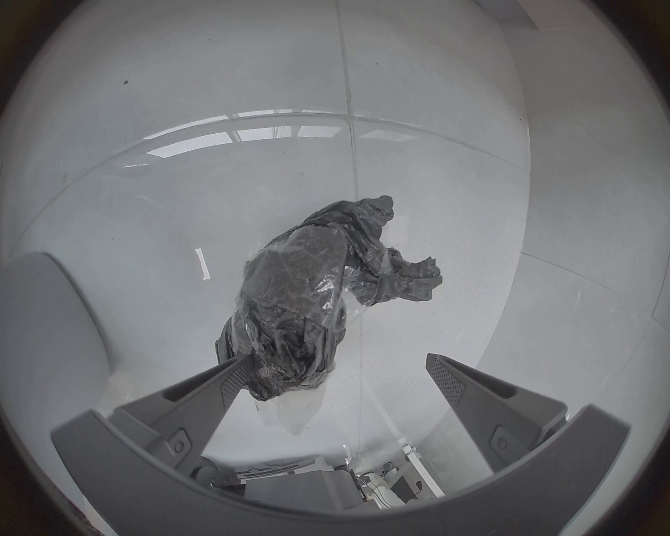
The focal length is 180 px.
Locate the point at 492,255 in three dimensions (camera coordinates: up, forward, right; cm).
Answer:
(2.2, 27.2, 29.5)

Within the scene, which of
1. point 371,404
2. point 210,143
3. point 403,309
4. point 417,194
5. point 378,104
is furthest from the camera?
point 371,404

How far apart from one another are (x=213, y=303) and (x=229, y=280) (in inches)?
1.02

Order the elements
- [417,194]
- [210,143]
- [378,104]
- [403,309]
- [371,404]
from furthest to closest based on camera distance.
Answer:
[371,404] > [403,309] > [417,194] > [378,104] > [210,143]

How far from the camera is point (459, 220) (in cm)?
20.3

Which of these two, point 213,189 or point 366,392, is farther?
point 366,392

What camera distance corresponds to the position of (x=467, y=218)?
0.209 meters

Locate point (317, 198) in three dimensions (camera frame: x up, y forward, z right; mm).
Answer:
(53, 134, -14)

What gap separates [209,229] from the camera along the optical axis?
4.41 inches

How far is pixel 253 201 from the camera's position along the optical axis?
0.118 m

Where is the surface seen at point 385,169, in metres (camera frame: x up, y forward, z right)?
(0.087, 0.145, 0.044)

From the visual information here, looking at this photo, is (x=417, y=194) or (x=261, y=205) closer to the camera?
(x=261, y=205)

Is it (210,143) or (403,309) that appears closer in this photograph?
(210,143)

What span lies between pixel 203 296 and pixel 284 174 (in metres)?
0.115

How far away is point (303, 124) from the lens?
4.33 inches

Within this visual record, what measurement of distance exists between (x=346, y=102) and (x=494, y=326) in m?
0.638

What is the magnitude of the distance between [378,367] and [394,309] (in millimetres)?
99

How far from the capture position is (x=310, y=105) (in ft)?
0.348

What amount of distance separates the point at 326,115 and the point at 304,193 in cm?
6.5

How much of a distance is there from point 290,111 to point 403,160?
10.7 centimetres

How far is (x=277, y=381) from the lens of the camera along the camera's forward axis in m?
0.080

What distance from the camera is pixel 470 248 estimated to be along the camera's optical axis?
23.2 cm

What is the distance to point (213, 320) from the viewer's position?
0.440ft
